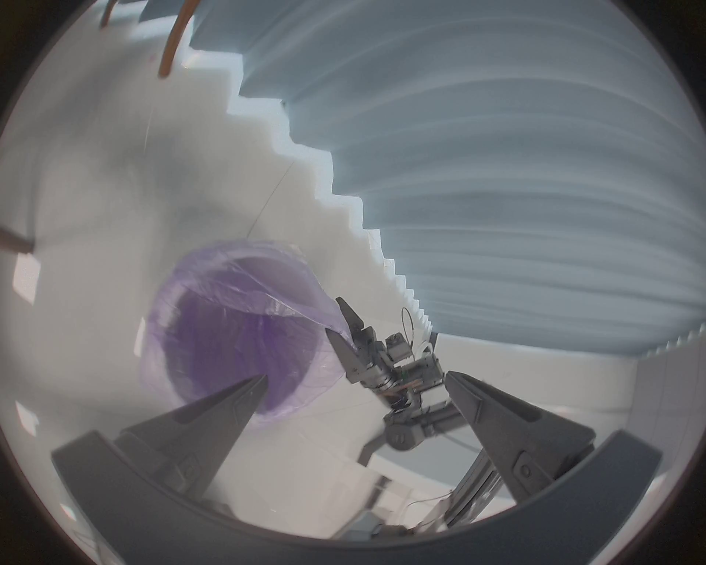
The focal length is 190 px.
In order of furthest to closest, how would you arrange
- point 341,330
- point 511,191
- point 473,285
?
point 473,285
point 511,191
point 341,330

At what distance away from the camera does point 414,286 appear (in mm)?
1142

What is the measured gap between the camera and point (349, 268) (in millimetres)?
740

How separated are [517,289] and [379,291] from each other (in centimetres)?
68.0

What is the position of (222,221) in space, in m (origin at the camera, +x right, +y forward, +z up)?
(-0.280, 0.348, 0.131)

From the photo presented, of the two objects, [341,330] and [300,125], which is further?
[300,125]

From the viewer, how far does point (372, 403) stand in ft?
3.463

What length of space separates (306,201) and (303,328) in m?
0.410

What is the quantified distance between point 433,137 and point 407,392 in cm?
53.5

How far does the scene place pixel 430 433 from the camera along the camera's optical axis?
234 millimetres

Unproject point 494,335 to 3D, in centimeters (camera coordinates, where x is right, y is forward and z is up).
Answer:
(128.7, 146.2, -48.0)

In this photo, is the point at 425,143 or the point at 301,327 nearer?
the point at 301,327

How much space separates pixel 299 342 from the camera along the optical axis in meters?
0.270

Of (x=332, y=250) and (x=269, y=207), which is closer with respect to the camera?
(x=269, y=207)

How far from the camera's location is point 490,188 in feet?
1.449

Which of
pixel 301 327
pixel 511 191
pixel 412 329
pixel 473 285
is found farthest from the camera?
pixel 412 329

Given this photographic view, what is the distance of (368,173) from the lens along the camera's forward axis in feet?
1.573

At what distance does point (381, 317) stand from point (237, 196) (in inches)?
33.83

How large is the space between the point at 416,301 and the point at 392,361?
127.3 centimetres

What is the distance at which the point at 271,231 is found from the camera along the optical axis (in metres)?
0.453

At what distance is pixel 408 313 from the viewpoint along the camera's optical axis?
1.373 metres

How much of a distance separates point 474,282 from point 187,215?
1071mm

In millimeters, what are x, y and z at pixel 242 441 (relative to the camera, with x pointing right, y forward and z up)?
(-320, 399, -458)
